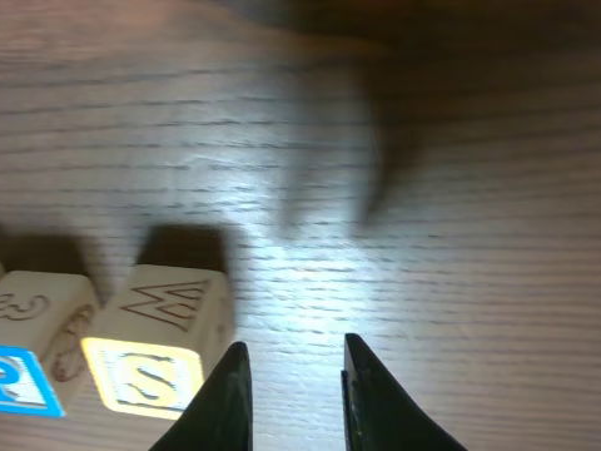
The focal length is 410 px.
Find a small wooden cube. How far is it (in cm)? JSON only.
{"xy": [10, 351], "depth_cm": 10.6}
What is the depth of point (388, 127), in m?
0.092
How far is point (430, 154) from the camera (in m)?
0.095
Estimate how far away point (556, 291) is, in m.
0.109
